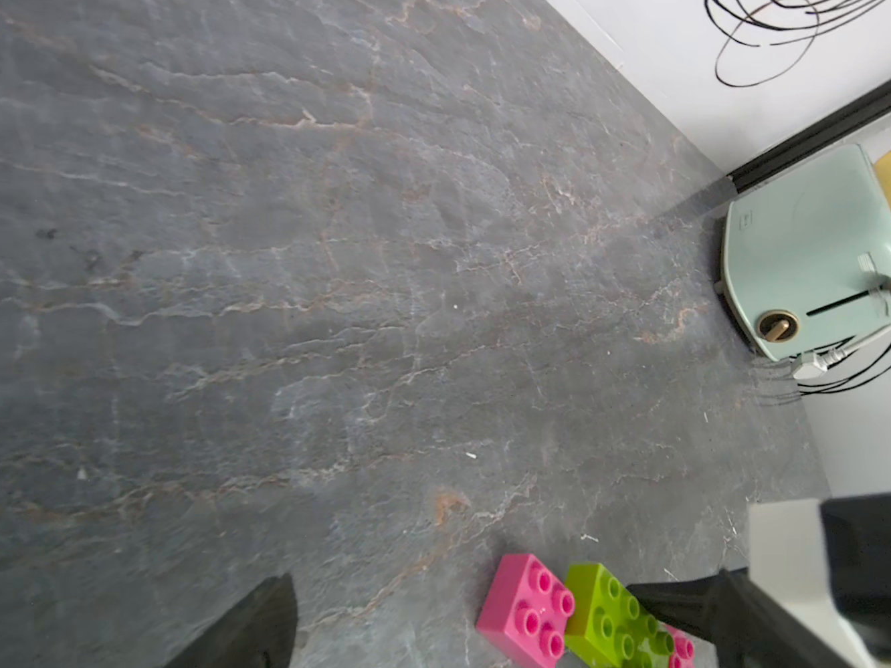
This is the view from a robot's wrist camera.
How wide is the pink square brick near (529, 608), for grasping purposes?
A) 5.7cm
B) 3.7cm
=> B
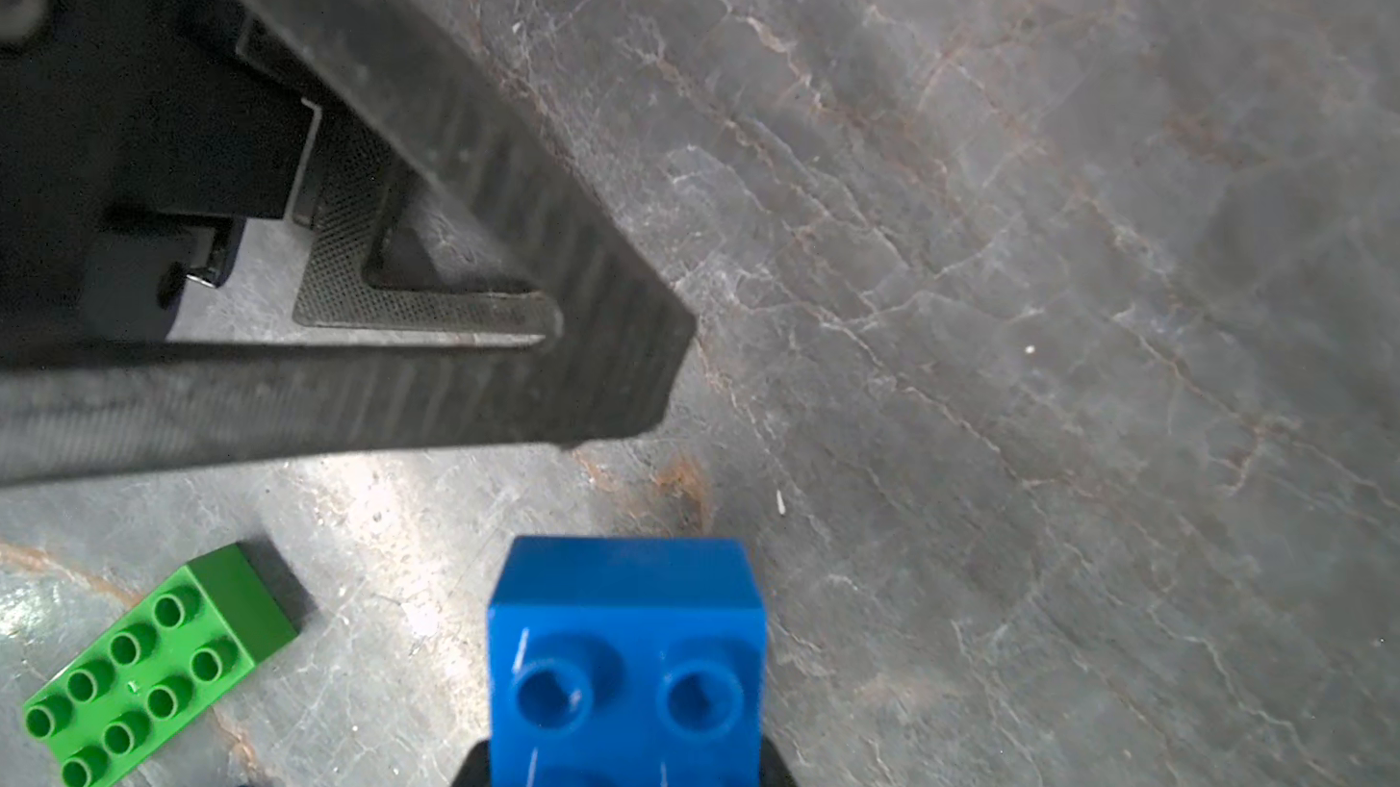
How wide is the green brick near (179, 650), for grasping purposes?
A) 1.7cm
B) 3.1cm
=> B
